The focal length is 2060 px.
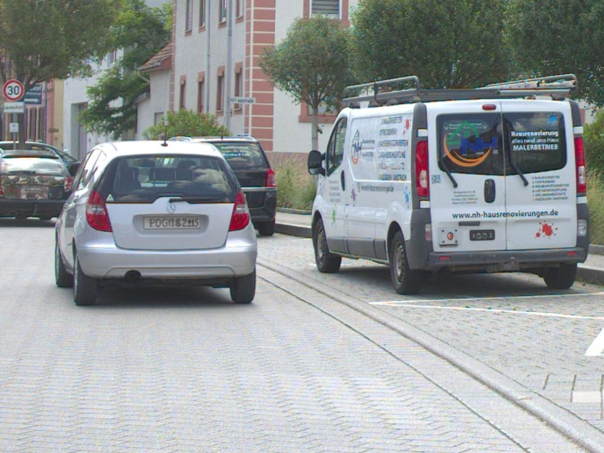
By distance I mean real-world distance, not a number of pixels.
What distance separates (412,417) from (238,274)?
7.23m

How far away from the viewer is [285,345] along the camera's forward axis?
1672 centimetres

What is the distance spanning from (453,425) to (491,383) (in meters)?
2.04

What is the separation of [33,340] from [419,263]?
493 cm

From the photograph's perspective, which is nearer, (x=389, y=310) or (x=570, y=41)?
(x=389, y=310)

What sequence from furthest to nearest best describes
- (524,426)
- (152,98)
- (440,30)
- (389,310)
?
(152,98) → (440,30) → (389,310) → (524,426)

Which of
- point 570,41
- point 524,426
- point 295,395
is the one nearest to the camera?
point 524,426

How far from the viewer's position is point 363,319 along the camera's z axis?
62.5 feet

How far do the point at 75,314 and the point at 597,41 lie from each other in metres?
9.68

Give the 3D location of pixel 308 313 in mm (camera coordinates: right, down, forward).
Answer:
(59, 830, 19891)

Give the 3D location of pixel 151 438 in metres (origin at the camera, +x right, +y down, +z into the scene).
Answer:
(-0.84, 1.17, 11.52)

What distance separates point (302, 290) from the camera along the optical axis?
22.9 metres

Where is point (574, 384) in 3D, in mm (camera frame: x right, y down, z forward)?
(1824, 1053, 13747)

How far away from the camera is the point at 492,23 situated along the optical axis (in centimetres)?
3328

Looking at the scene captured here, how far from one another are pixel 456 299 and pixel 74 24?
122 ft

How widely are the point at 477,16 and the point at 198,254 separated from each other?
14732mm

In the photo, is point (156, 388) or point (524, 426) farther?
point (156, 388)

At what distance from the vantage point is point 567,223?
66.9ft

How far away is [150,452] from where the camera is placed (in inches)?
432

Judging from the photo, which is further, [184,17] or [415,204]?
[184,17]

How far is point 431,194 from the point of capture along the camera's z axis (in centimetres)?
2013

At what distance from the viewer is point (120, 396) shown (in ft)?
44.3

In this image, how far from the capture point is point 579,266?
20.3 metres
